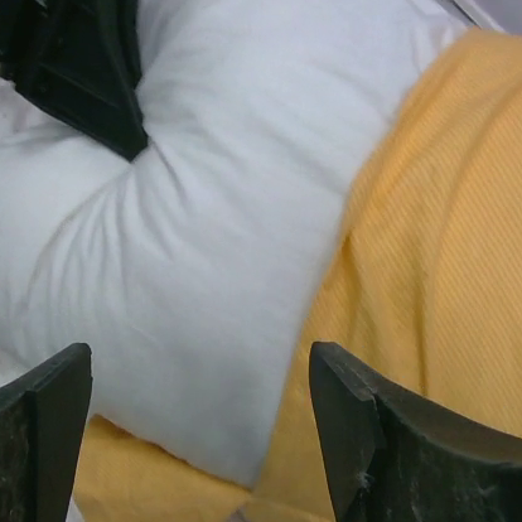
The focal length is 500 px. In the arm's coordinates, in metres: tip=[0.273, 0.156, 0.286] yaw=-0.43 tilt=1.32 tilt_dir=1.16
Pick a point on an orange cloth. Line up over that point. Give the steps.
Orange cloth: pixel (474, 286)
Where the gripper would land: (215, 415)
Offset right in the image: about 0.103 m
Offset up in the image: about 0.034 m
Image right, in the arm's axes = (cos(yaw), sin(yaw)) = (cos(-0.43), sin(-0.43)) = (0.909, -0.417)
Image up, in the arm's axes = (-sin(yaw), cos(yaw)) = (0.417, 0.909)
Move = offset right * image right + offset up * image up = 0.103 * (0.909, -0.417) + 0.034 * (0.417, 0.909) = (0.108, -0.012) m
Target = tip + move = (0.273, 0.156) + (0.108, -0.012) = (0.381, 0.144) m
Distance to move = sqrt(0.108^2 + (-0.012)^2) = 0.109 m
Lined up before the move (within 0.02 m)? 0.109 >= 0.02, so no
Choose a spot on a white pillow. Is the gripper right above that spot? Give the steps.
White pillow: pixel (179, 261)
Where the gripper would land: (215, 415)
Offset right in the image: about -0.014 m
Offset up in the image: about 0.064 m
Image right, in the arm's axes = (cos(yaw), sin(yaw)) = (cos(-0.43), sin(-0.43)) = (0.909, -0.417)
Image up, in the arm's axes = (-sin(yaw), cos(yaw)) = (0.417, 0.909)
Move = offset right * image right + offset up * image up = -0.014 * (0.909, -0.417) + 0.064 * (0.417, 0.909) = (0.014, 0.064) m
Target = tip + move = (0.273, 0.156) + (0.014, 0.064) = (0.287, 0.220) m
Distance to move = sqrt(0.014^2 + 0.064^2) = 0.066 m
Lined up (within 0.02 m)? 0.066 >= 0.02, so no
